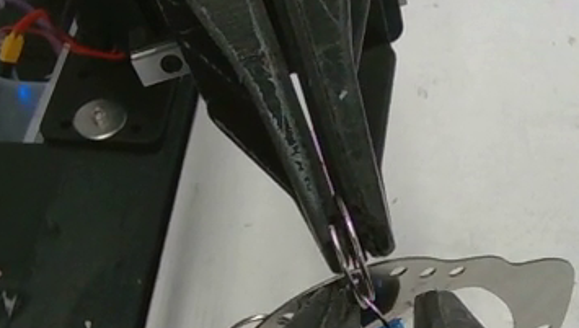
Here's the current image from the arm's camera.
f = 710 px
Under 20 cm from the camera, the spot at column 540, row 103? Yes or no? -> no
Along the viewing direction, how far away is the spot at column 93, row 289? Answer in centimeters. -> about 37.4 cm
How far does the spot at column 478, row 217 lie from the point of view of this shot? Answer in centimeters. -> about 39.0 cm
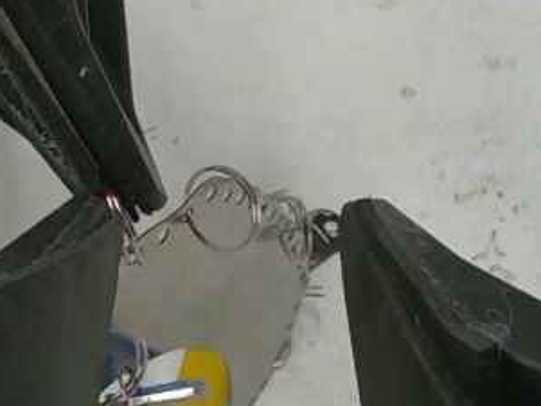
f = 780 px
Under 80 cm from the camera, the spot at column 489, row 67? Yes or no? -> yes
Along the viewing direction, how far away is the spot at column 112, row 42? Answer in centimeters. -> about 18.8 cm
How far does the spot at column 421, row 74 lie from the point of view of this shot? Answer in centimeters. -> about 39.1 cm
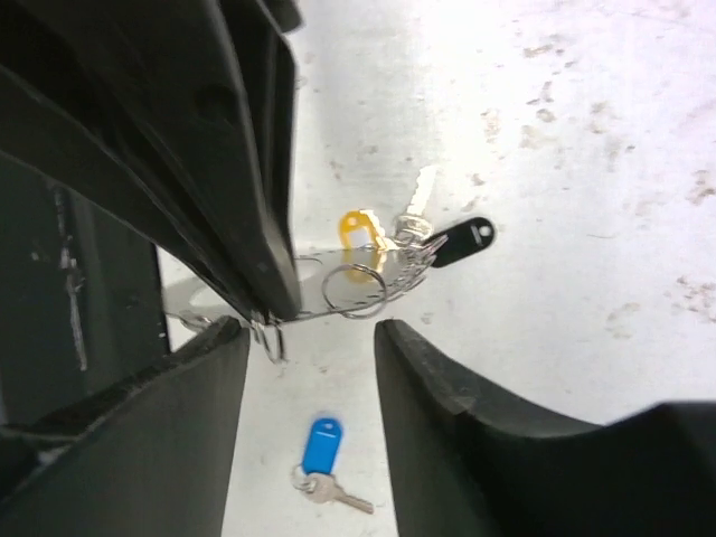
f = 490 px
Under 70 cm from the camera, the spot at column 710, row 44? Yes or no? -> yes
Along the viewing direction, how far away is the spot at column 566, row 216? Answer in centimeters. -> about 31.6 cm
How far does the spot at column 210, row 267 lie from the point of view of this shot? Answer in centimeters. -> about 12.1 cm
